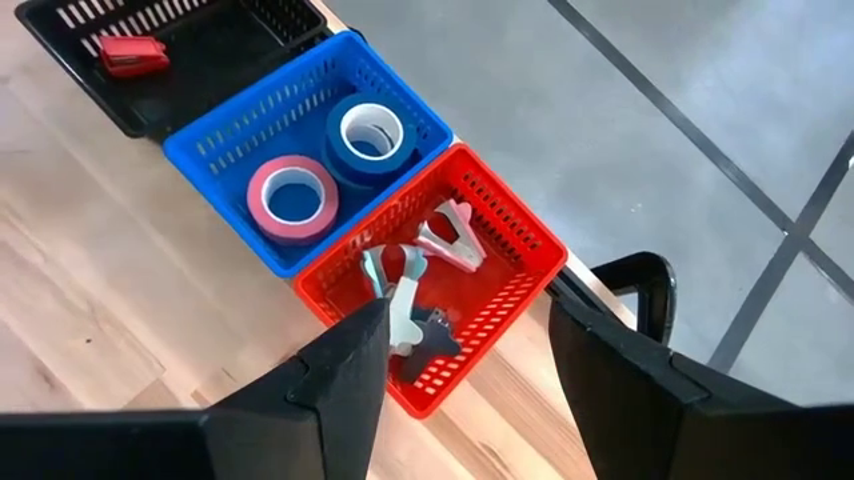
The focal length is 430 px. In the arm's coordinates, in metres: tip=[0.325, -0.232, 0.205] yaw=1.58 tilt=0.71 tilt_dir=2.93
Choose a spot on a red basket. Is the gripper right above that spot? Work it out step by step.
Red basket: pixel (485, 298)
Spot straight below the gripper: (394, 363)
Error right in the image ≈ 0.067 m
Error up in the image ≈ 0.049 m
Image right, in the arm's axes = (cos(yaw), sin(yaw)) = (cos(1.58), sin(1.58)) = (-0.009, 1.000)
Image up, in the arm's axes = (-sin(yaw), cos(yaw)) = (-1.000, -0.009)
Move = error right × image right + error up × image up = 0.067 × (-0.009, 1.000) + 0.049 × (-1.000, -0.009) = (-0.050, 0.067) m
Goal = tip + move = (0.325, -0.232) + (-0.050, 0.067) = (0.275, -0.165) m
Length of the move = √((-0.050)² + 0.067²) = 0.084 m
Lined up (within 0.02 m)? 0.084 ≥ 0.02, so no
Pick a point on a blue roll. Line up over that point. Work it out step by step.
Blue roll: pixel (354, 131)
Spot straight below the gripper: (394, 363)
Error right in the image ≈ -0.039 m
Error up in the image ≈ 0.158 m
Image right, in the arm's axes = (cos(yaw), sin(yaw)) = (cos(1.58), sin(1.58)) = (-0.009, 1.000)
Image up, in the arm's axes = (-sin(yaw), cos(yaw)) = (-1.000, -0.009)
Move = error right × image right + error up × image up = -0.039 × (-0.009, 1.000) + 0.158 × (-1.000, -0.009) = (-0.158, -0.040) m
Goal = tip + move = (0.325, -0.232) + (-0.158, -0.040) = (0.167, -0.272) m
Length of the move = √((-0.158)² + (-0.040)²) = 0.163 m
Lined up to begin with (within 0.02 m)? 0.163 ≥ 0.02, so no
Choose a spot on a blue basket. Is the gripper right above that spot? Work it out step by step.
Blue basket: pixel (264, 126)
Spot straight below the gripper: (394, 363)
Error right in the image ≈ -0.102 m
Error up in the image ≈ 0.162 m
Image right, in the arm's axes = (cos(yaw), sin(yaw)) = (cos(1.58), sin(1.58)) = (-0.009, 1.000)
Image up, in the arm's axes = (-sin(yaw), cos(yaw)) = (-1.000, -0.009)
Move = error right × image right + error up × image up = -0.102 × (-0.009, 1.000) + 0.162 × (-1.000, -0.009) = (-0.161, -0.103) m
Goal = tip + move = (0.325, -0.232) + (-0.161, -0.103) = (0.164, -0.335) m
Length of the move = √((-0.161)² + (-0.103)²) = 0.191 m
Lined up (within 0.02 m)? 0.191 ≥ 0.02, so no
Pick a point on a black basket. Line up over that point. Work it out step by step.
Black basket: pixel (230, 39)
Spot straight below the gripper: (394, 363)
Error right in the image ≈ -0.142 m
Error up in the image ≈ 0.248 m
Image right, in the arm's axes = (cos(yaw), sin(yaw)) = (cos(1.58), sin(1.58)) = (-0.009, 1.000)
Image up, in the arm's axes = (-sin(yaw), cos(yaw)) = (-1.000, -0.009)
Move = error right × image right + error up × image up = -0.142 × (-0.009, 1.000) + 0.248 × (-1.000, -0.009) = (-0.247, -0.144) m
Goal = tip + move = (0.325, -0.232) + (-0.247, -0.144) = (0.078, -0.376) m
Length of the move = √((-0.247)² + (-0.144)²) = 0.286 m
Lined up to begin with (within 0.02 m)? 0.286 ≥ 0.02, so no
